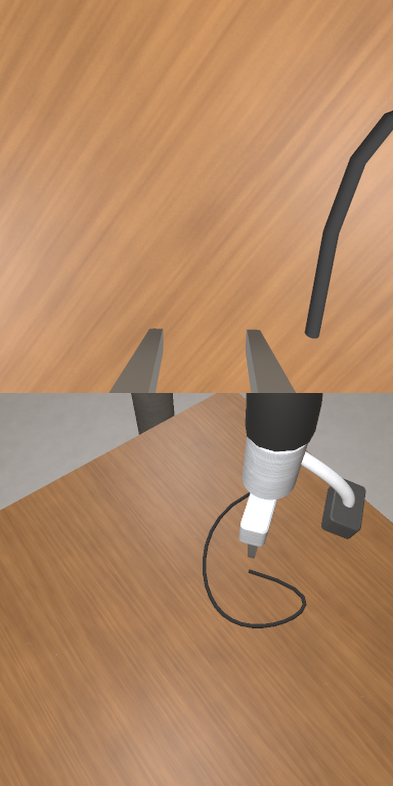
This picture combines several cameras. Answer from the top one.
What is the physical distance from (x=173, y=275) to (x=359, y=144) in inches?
3.36

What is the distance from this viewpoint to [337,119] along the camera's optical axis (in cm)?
11.9

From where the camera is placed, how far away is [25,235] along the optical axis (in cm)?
13.8

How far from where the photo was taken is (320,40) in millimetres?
114

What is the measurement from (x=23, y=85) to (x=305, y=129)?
0.099 metres

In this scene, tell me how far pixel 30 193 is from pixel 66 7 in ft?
0.215

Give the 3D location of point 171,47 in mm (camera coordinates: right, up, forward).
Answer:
(-8, 50, 117)

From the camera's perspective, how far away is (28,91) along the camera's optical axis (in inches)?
4.90

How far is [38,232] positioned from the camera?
0.138 metres

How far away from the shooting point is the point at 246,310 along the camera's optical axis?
0.461ft

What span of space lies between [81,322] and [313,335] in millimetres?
94

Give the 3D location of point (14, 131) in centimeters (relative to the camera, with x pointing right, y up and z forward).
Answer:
(-6.4, 2.3, 12.8)

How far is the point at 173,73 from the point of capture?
0.120 metres

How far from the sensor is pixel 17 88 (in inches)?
4.90

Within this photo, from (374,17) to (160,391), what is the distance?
0.546 feet

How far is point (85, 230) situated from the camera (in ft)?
0.447

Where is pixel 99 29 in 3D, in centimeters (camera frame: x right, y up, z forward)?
(-3.2, 5.5, 11.8)
